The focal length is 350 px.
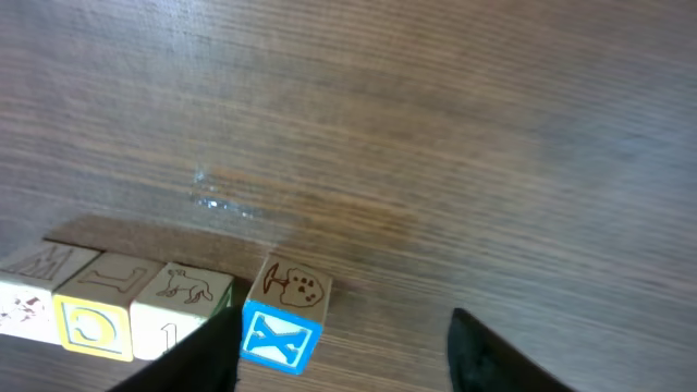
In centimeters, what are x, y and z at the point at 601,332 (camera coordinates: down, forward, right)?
(6.2, 15.8, 11.6)

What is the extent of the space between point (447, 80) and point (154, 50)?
0.337ft

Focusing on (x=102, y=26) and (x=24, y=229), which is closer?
(x=102, y=26)

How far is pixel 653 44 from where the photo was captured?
11.2 centimetres

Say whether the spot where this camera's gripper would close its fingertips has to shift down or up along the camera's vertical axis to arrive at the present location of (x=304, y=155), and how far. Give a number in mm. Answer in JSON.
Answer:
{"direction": "up", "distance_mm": 50}

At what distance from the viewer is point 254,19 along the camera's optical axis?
0.117 metres

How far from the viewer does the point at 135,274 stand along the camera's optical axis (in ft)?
0.488

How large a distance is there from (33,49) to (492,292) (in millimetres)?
202

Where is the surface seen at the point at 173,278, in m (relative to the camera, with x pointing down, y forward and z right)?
(0.035, 0.149, -0.073)

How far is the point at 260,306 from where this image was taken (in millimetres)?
122

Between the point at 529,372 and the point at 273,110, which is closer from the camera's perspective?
the point at 529,372

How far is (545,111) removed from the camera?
4.82 inches

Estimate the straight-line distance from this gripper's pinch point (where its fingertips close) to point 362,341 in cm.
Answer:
8.3

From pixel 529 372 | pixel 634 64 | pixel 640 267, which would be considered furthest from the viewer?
pixel 640 267

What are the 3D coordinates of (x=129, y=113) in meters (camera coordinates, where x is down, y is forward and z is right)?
(-0.031, 0.133, -0.082)

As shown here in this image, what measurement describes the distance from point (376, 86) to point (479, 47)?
3.6 centimetres

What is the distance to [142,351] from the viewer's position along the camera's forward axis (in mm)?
140

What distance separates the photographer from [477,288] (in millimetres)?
153

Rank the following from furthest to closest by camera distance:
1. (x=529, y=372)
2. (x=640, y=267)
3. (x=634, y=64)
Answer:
(x=640, y=267) → (x=634, y=64) → (x=529, y=372)

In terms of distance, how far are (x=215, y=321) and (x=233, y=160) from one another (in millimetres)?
72

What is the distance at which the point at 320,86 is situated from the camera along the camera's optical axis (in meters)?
0.124

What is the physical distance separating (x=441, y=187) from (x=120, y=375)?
0.199 meters

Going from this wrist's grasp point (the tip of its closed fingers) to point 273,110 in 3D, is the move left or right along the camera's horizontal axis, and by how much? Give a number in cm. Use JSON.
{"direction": "left", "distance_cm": 2.6}

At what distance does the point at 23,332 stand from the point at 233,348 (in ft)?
0.386

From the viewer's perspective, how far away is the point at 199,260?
157mm

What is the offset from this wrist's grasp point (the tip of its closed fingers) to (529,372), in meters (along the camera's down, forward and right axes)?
(-0.004, -0.034, 0.032)

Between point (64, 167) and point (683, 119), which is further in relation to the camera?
point (64, 167)
